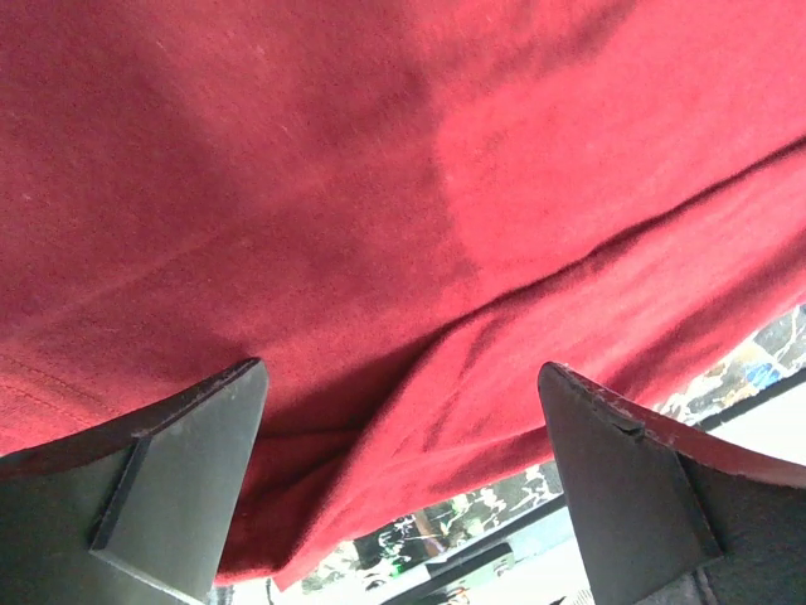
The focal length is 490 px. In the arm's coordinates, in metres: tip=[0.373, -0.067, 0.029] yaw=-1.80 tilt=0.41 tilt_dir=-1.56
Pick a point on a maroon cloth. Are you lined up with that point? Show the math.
Maroon cloth: at (409, 202)
Spot straight below the gripper: (380, 337)
Gap right in the picture ≈ 0.009 m
Gap up in the picture ≈ 0.048 m
Picture right, in the arm's axes = (cos(yaw), sin(yaw)) = (cos(-1.80), sin(-1.80)) = (-0.227, -0.974)
Picture up, in the arm's axes = (-sin(yaw), cos(yaw)) = (0.974, -0.227)
Move = gap right × picture right + gap up × picture up = 0.009 × (-0.227, -0.974) + 0.048 × (0.974, -0.227) = (0.045, -0.020) m
Goal = tip + move = (0.373, -0.067) + (0.045, -0.020) = (0.418, -0.087) m
Distance to move = √(0.045² + (-0.020)²) = 0.049 m
Lined up (within 0.02 m)? 0.049 ≥ 0.02, so no
